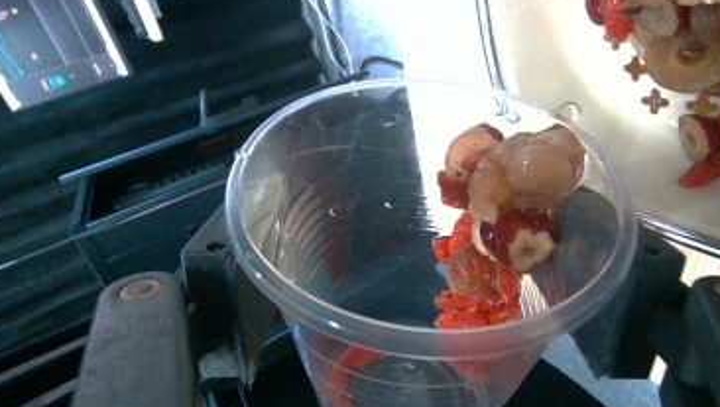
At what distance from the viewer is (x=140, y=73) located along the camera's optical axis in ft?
5.97

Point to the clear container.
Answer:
[398,244]

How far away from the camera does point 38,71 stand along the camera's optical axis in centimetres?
138.1

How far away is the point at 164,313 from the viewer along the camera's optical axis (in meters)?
0.07

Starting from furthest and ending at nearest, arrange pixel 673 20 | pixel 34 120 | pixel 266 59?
1. pixel 266 59
2. pixel 34 120
3. pixel 673 20

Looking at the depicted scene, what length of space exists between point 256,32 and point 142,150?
93.6 centimetres

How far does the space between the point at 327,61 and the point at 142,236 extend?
4.058ft

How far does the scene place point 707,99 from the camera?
0.11 m

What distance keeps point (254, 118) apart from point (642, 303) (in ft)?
4.71

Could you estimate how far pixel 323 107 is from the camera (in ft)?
0.34

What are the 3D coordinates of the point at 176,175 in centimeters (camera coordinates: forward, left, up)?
(192.3, 82.0, 12.4)

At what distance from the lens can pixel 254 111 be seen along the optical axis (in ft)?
4.60

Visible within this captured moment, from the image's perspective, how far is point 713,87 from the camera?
101 millimetres

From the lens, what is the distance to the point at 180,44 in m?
1.85

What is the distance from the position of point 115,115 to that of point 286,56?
80.5 centimetres

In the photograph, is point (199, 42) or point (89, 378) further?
point (199, 42)

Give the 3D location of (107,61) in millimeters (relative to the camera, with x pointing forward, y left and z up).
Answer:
(1445, 853, 479)

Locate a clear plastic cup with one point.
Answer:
(427,252)

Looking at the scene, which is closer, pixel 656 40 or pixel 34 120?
pixel 656 40
